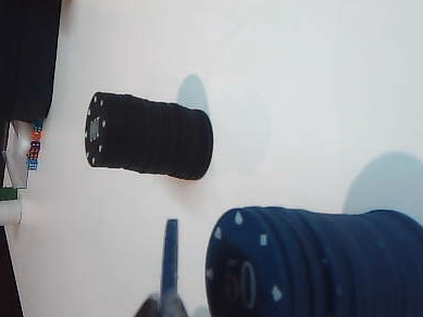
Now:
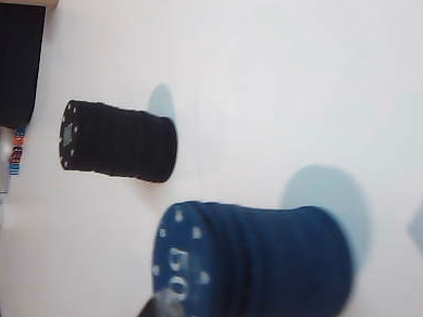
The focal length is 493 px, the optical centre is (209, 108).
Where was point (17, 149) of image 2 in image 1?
[35, 143]
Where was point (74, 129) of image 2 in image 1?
[102, 123]
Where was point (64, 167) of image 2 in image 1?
[91, 164]
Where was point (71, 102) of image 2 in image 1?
[97, 94]
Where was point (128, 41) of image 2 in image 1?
[154, 30]
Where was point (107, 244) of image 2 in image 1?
[134, 245]
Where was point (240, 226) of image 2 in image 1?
[316, 237]
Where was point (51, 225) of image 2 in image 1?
[73, 223]
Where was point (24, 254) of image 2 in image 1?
[44, 252]
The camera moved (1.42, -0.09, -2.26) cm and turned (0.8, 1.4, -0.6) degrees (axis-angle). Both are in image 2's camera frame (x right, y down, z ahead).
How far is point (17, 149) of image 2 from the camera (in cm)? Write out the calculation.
In image 1: (35, 143)
Lens distortion: small
Corrected for the turn = (35, 143) rotated by (-0.8, -1.4, 0.6) degrees = (21, 148)
Disparity in x = 21 - 17 = 4 px, too small to triangulate
Depth ≈ 69.5 cm
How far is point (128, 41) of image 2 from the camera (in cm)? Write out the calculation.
In image 1: (154, 30)
Lens distortion: small
Corrected for the turn = (154, 30) rotated by (-0.8, -1.4, 0.6) degrees = (143, 36)
Disparity in x = 143 - 128 = 15 px
Pixels from centre = 143 - 209 = -66 px
Depth = (focal length · move right - pixels from centre · move ahead) / disparity = (493 · 1.42 - (-66) · (-2.26)) / 15 = (700.06 - 149.16) / 15 = 550.9 / 15 = 36.7 cm
